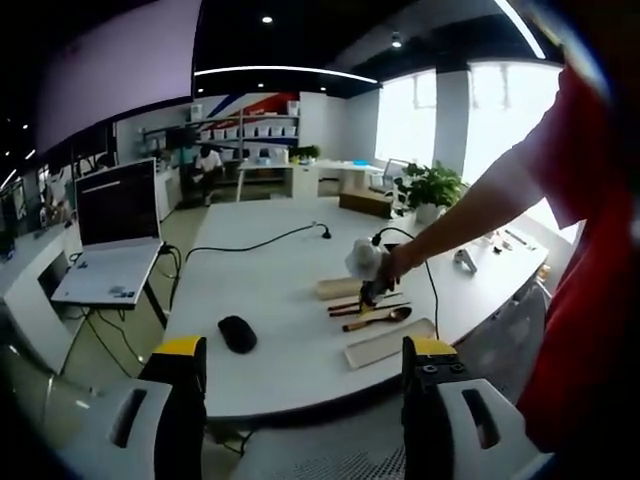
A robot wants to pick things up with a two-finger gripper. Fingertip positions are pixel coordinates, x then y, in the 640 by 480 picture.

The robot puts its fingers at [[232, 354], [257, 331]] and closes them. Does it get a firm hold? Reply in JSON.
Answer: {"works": true}

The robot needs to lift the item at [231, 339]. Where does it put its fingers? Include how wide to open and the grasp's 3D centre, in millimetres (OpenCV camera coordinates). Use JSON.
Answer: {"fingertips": [[220, 343], [253, 326]], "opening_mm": 85, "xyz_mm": [-166, 197, 403]}

